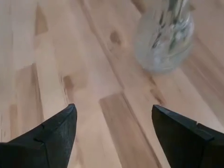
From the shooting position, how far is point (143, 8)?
0.983ft

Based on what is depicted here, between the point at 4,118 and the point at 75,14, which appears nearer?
the point at 4,118

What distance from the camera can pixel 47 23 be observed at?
32.4 centimetres

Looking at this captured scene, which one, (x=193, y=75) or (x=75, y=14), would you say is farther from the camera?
(x=75, y=14)

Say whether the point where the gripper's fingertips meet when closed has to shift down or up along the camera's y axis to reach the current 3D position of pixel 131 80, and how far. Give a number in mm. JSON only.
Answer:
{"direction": "up", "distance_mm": 24}

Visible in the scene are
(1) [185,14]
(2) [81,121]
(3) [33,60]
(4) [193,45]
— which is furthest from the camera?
(3) [33,60]

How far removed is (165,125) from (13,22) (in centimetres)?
40.9

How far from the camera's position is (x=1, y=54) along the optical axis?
303mm

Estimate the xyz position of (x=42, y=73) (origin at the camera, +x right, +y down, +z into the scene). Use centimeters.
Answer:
(-12.6, -2.0, 26.6)

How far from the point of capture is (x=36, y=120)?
0.227 meters

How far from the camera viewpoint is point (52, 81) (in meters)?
0.254

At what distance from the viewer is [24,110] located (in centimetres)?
23.8

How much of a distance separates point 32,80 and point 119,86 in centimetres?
15.7

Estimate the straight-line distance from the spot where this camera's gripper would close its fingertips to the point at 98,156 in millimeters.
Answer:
114

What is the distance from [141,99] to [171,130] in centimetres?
13.7

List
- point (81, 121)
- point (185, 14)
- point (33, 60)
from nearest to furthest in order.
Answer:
point (185, 14), point (81, 121), point (33, 60)

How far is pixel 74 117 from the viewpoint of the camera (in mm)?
94

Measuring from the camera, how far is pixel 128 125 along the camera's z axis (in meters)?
0.206

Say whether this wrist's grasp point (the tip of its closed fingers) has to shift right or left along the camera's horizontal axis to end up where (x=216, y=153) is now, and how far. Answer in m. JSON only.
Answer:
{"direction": "right", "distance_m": 0.034}

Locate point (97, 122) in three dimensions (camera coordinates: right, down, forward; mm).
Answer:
(-20, 55, 213)

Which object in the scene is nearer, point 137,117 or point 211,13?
point 137,117

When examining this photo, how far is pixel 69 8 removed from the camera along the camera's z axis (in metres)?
0.335

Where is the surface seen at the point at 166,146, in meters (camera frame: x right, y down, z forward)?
(0.031, 0.036, 0.089)

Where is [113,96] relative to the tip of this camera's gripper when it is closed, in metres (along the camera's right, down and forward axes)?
(-0.002, 0.001, 0.117)

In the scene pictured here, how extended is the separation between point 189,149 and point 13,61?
32.9cm

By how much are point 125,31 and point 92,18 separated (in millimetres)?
80

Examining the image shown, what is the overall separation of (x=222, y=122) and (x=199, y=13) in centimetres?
19.0
